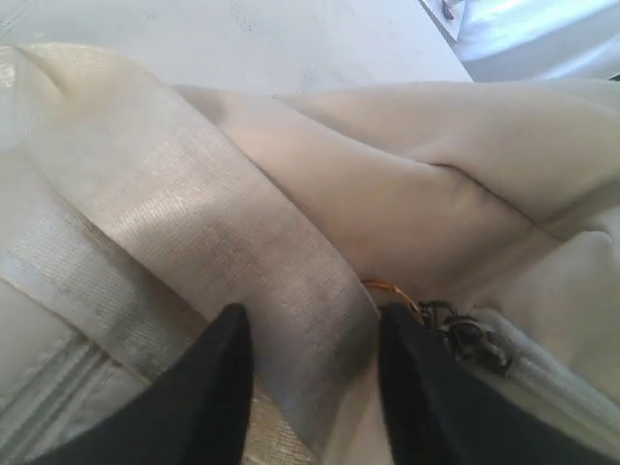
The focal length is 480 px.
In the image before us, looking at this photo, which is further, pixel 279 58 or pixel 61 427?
pixel 279 58

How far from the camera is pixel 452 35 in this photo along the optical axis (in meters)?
1.641

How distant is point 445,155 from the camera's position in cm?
13.9

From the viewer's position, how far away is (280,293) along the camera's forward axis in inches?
4.63

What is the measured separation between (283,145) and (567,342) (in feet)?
0.291

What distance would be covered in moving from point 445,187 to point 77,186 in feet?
0.322

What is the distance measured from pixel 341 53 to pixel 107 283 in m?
0.254

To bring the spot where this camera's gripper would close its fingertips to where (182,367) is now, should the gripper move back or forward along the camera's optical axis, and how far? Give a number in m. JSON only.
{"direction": "back", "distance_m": 0.034}

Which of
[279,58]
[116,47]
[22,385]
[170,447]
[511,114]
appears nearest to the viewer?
[170,447]

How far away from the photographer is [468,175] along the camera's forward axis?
0.456 ft

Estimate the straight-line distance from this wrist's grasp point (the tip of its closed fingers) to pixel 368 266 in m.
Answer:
0.029

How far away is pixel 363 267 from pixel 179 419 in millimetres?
78

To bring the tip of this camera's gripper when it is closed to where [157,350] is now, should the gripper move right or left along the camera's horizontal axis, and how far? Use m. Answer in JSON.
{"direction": "left", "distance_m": 0.039}

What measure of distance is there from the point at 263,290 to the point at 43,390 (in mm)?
53

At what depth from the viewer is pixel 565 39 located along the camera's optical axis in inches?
63.94

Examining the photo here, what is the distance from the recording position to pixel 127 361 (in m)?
0.115

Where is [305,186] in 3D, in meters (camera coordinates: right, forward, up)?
(-0.001, 0.129, 0.007)

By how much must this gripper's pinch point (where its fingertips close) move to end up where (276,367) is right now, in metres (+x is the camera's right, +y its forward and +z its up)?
(-0.010, 0.002, -0.008)

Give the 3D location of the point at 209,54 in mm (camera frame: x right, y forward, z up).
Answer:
(-52, 251, 82)

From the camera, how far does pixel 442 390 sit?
0.257ft

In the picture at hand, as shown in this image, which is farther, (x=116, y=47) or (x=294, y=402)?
(x=116, y=47)

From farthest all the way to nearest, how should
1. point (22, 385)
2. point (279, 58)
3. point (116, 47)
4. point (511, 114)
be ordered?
point (279, 58), point (116, 47), point (511, 114), point (22, 385)

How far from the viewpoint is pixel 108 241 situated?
0.121 metres

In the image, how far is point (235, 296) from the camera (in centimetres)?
12.2

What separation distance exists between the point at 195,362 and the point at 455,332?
74 mm

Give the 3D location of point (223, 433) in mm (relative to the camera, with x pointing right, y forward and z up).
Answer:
(-15, 87, -40)
